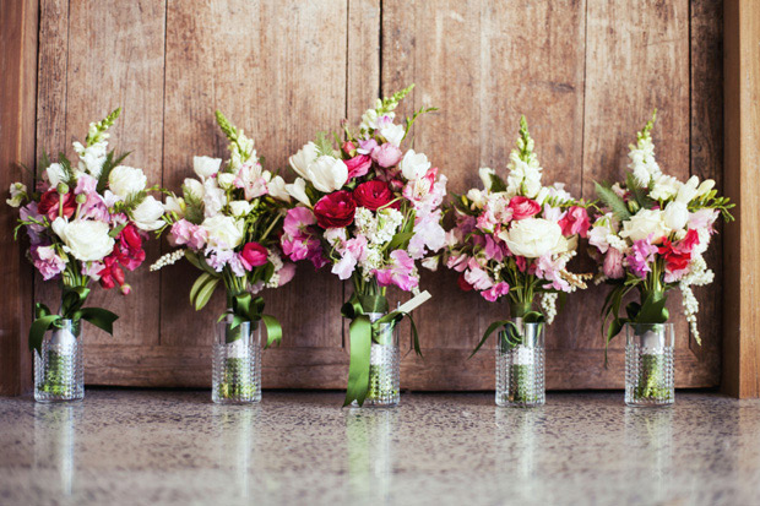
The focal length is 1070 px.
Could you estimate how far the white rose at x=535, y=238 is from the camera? 1.53 m
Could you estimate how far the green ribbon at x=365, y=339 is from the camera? 1.52 m
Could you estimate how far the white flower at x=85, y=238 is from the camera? 1.54 m
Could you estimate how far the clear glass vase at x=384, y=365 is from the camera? 1.55 m
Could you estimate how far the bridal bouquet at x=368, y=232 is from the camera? 1.52 m
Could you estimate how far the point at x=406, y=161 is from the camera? 1.53 m
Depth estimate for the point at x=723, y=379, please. 1.73 m
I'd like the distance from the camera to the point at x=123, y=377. 1.70 m
